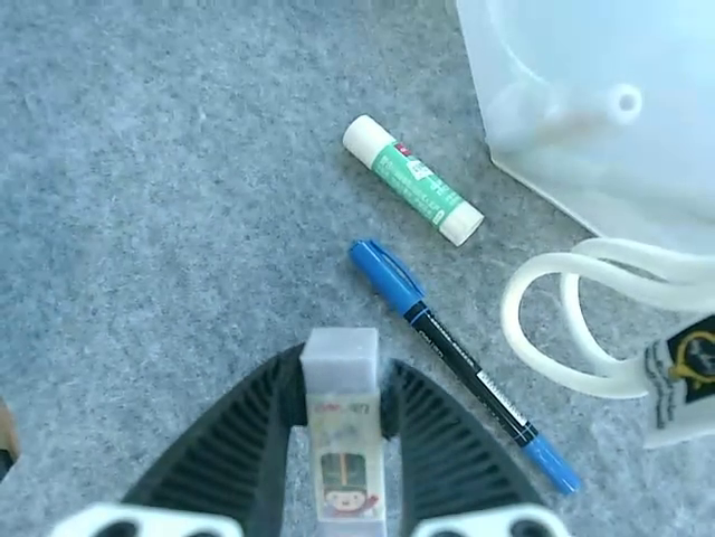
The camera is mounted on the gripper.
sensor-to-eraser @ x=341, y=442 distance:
4.7 in
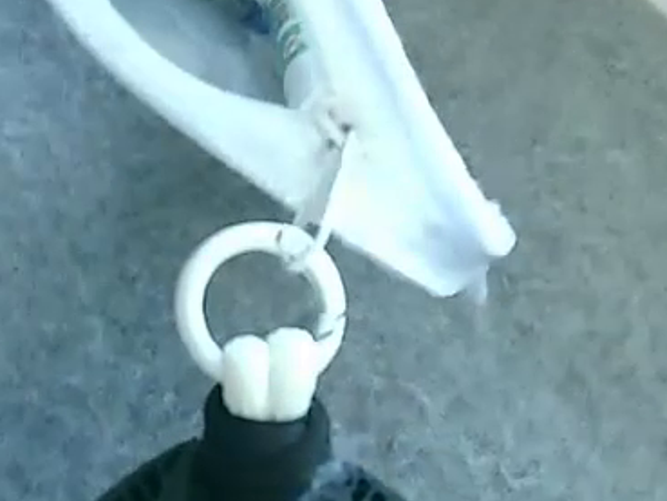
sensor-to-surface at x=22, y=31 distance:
12.2 in
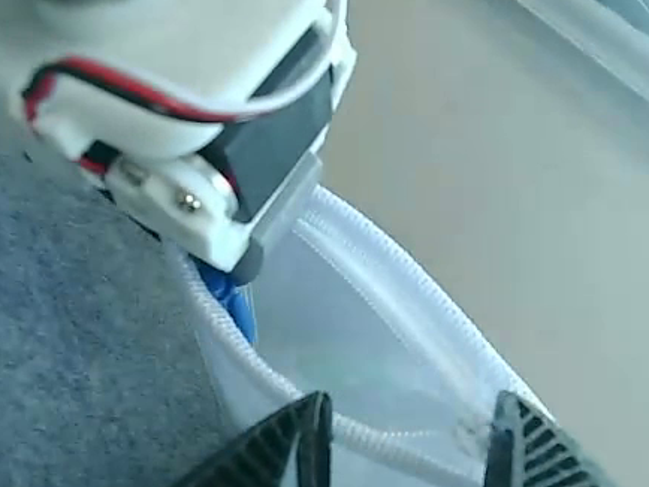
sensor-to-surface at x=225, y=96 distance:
4.3 in
